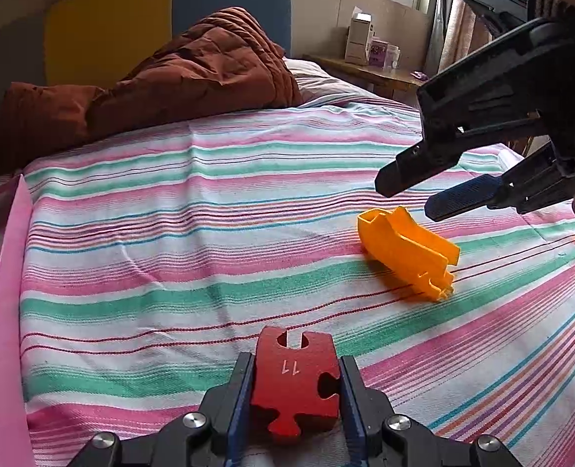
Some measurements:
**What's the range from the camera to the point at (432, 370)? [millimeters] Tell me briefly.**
In this image, the depth of the point at (432, 370) is roughly 119 mm.

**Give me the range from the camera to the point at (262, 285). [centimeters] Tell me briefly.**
The point at (262, 285) sits 15.3 cm from the camera.

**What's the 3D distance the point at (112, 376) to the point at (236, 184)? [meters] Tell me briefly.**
The distance separating the point at (112, 376) and the point at (236, 184) is roughly 0.168 m.

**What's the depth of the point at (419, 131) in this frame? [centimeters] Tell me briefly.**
Looking through the camera, the point at (419, 131) is about 42.9 cm away.

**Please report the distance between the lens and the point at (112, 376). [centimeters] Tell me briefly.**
The camera is separated from the point at (112, 376) by 10.1 cm.

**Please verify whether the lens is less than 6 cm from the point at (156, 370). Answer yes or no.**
No

